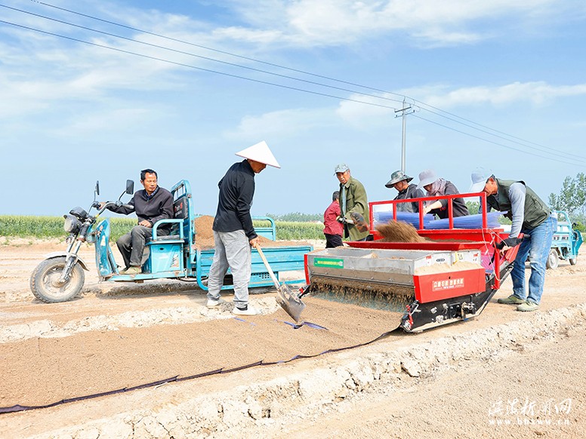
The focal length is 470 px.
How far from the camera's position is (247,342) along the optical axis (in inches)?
166

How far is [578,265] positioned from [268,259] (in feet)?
31.7

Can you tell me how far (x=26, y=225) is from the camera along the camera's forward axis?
22.0m

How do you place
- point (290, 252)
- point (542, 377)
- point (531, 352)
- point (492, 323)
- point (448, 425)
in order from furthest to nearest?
1. point (290, 252)
2. point (492, 323)
3. point (531, 352)
4. point (542, 377)
5. point (448, 425)

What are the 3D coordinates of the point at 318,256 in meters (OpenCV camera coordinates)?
(0.30, 0.44, 5.61)

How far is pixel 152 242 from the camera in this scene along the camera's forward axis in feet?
20.6

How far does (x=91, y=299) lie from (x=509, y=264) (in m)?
5.59

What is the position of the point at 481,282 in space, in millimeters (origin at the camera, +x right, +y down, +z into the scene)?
(2070, 694, 5117)

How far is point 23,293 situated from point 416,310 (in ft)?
19.6

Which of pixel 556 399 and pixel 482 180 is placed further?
pixel 482 180

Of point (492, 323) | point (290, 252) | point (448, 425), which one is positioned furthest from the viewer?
point (290, 252)

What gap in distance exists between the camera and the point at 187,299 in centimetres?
656

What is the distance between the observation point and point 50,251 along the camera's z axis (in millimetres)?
15804

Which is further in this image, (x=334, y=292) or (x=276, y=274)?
(x=276, y=274)

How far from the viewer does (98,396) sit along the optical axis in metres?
2.95

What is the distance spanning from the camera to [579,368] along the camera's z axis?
378 centimetres

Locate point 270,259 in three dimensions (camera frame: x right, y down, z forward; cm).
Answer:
(-33, 58, 679)

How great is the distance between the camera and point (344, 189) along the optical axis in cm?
694

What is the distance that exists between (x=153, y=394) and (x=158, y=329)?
1.72m

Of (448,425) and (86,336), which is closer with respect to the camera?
(448,425)

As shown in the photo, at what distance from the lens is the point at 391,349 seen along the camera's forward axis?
13.2 ft

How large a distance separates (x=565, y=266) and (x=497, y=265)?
7.90 m

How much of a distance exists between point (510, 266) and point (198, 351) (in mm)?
3929
